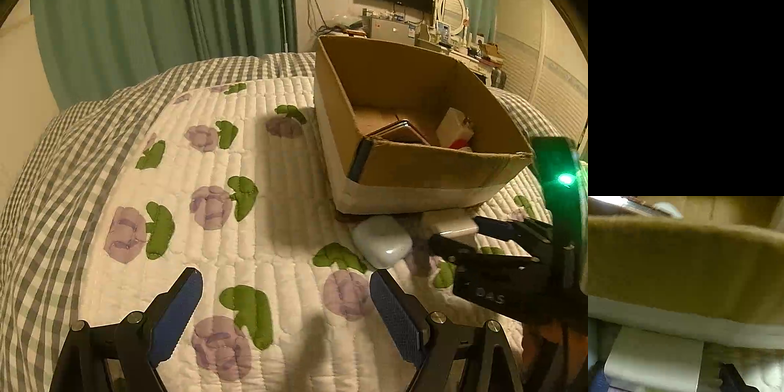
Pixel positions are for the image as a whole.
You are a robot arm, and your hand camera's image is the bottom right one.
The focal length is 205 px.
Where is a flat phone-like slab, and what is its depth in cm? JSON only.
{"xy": [611, 202], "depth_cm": 9.6}
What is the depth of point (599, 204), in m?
0.095
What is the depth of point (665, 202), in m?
0.192
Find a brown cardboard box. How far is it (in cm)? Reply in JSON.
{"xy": [665, 268], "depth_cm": 5.8}
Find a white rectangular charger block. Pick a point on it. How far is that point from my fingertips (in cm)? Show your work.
Where the fingertips would meet: at (666, 368), depth ≈ 12.9 cm
White rectangular charger block: at (655, 364), depth ≈ 11.0 cm
Forward = object depth − fingertip depth = 11.0 − 12.9 = -1.9 cm
Right of the fingertips ≈ -0.6 cm
Down from the fingertips ≈ -0.8 cm
Total distance = √(forward² + right² + down²) = √((-1.9)² + (-0.6)² + (-0.8)²) = 2.1 cm
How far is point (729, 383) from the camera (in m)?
0.099
